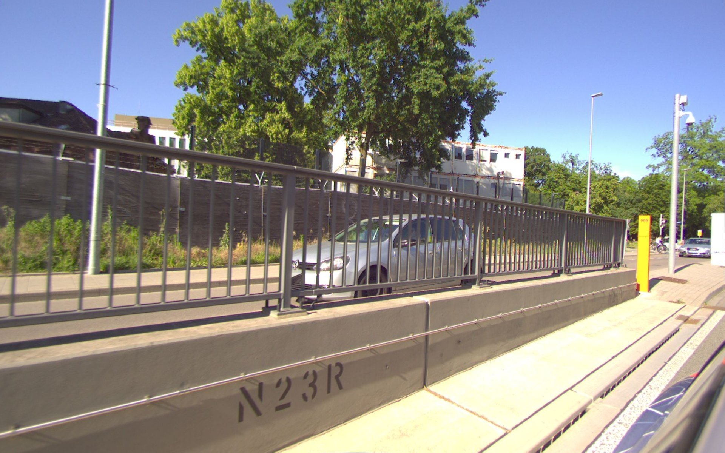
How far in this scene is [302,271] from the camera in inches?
222

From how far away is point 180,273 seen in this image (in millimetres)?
7831

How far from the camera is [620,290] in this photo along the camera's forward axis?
6.96 metres

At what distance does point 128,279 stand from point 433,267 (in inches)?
220

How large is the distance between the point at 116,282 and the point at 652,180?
77000 millimetres

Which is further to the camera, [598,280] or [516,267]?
[598,280]

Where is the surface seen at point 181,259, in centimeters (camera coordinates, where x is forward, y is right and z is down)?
(894, -419, 87)

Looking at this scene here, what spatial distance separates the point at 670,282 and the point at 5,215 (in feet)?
48.6

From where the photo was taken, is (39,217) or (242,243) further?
(242,243)

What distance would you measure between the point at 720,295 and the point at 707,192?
249 feet

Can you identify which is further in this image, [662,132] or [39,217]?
[662,132]

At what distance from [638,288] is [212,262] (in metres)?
9.74

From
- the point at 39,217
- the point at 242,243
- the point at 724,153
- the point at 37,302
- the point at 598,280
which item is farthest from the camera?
the point at 724,153

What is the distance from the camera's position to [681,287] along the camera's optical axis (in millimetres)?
8316

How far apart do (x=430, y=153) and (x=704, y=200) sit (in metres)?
65.7

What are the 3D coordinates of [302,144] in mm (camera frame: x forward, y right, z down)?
(35971, -5322, -7161)

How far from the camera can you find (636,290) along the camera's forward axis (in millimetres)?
7600

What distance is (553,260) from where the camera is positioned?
5535 mm

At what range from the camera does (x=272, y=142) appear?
112 ft

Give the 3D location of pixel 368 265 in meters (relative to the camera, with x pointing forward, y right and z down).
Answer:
(5.37, 0.15, 0.60)

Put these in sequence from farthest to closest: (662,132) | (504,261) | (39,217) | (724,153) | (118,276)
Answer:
1. (662,132)
2. (724,153)
3. (39,217)
4. (118,276)
5. (504,261)

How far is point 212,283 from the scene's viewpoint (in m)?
7.42

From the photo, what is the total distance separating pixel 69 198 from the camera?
28.2ft
